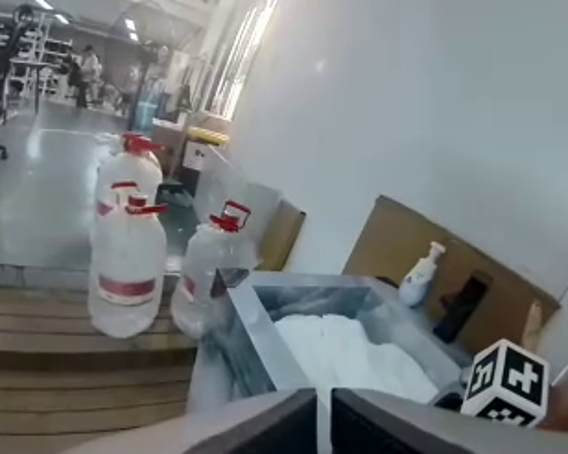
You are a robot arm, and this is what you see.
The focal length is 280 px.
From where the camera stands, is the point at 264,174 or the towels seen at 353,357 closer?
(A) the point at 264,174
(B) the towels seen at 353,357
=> (B)
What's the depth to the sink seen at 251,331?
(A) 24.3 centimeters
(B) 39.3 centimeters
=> (B)
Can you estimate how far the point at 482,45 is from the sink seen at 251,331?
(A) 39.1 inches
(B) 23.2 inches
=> (A)
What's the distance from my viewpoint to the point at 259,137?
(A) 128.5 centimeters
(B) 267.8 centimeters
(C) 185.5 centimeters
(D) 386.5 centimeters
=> (C)
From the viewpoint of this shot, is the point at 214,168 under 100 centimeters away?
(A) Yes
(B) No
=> (B)
